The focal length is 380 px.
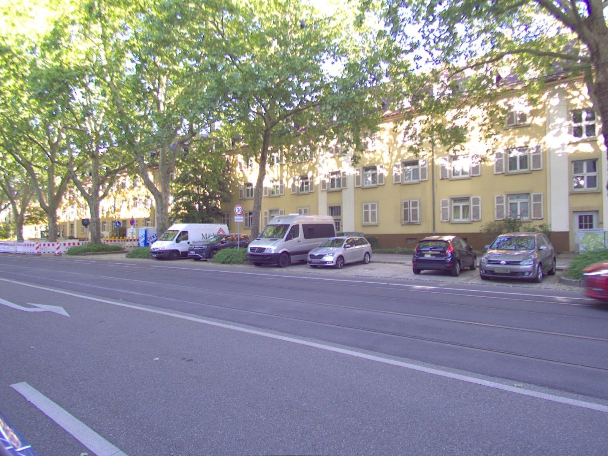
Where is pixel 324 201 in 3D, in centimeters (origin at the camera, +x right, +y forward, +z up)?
(179, 3281, 222)

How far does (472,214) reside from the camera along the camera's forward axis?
25748 mm

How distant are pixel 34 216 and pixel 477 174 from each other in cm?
7123

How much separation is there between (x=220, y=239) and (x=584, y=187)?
72.0 feet

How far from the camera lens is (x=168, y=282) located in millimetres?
12059

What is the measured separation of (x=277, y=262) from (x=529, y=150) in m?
17.5

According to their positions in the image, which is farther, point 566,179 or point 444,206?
point 444,206

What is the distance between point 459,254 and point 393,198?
51.4 feet

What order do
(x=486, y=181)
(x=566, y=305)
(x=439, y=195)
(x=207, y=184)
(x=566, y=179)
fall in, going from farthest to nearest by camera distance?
(x=207, y=184) → (x=439, y=195) → (x=486, y=181) → (x=566, y=179) → (x=566, y=305)

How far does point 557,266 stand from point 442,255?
4.33m

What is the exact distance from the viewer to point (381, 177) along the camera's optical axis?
97.7ft

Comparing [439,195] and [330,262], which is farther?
[439,195]

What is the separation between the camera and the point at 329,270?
57.0ft

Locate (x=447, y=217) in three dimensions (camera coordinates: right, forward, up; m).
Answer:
(9.99, 26.71, 0.70)

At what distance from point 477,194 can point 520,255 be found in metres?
14.5

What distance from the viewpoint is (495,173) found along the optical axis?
24956 mm

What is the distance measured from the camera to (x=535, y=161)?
77.6 feet

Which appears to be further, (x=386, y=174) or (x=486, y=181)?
(x=386, y=174)

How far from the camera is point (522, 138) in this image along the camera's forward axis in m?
24.1

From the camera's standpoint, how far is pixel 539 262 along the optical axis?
40.0 ft

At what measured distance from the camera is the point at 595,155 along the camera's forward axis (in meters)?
21.8

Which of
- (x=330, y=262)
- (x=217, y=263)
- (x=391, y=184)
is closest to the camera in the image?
(x=330, y=262)

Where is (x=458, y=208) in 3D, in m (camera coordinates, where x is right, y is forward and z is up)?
(10.79, 26.88, 1.32)
